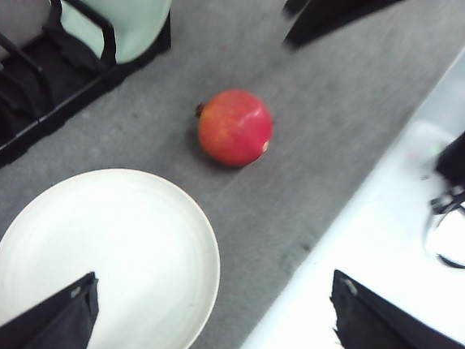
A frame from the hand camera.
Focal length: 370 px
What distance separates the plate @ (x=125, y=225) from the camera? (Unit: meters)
0.377
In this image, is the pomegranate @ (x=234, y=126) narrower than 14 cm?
yes
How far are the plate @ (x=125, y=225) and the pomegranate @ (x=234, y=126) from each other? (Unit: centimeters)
15.0
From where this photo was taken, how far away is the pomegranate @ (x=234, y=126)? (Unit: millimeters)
369
